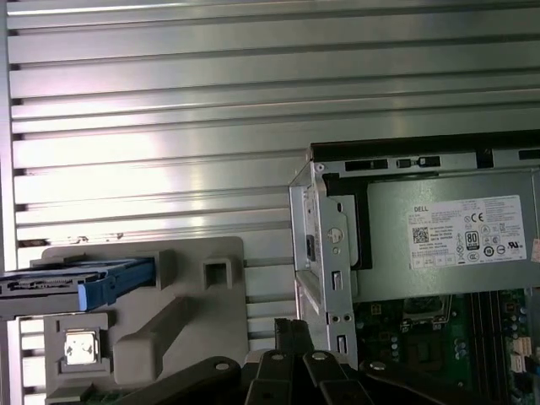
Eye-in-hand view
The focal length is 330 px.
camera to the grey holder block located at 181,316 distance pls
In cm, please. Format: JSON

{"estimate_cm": 33.5}

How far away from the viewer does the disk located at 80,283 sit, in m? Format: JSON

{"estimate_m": 0.214}

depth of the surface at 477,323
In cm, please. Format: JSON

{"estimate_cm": 35.3}

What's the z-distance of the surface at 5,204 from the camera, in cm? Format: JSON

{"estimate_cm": 36.6}

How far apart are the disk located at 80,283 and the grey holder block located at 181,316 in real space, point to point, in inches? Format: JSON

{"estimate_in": 5.5}

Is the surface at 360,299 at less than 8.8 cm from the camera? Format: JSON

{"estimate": false}

